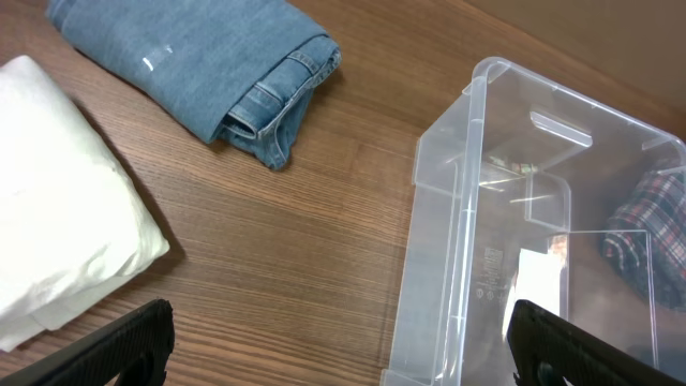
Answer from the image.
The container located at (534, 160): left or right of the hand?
right

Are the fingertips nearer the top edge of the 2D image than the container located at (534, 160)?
no

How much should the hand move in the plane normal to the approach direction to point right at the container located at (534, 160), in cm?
24.3 cm right and 8.3 cm down

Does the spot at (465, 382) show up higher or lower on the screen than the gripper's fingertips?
lower

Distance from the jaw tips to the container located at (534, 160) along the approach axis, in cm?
about 34.5 cm

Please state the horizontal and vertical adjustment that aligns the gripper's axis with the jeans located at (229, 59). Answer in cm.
10.8 cm left and 4.2 cm up

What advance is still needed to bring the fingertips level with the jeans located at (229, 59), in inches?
about 11.0 in

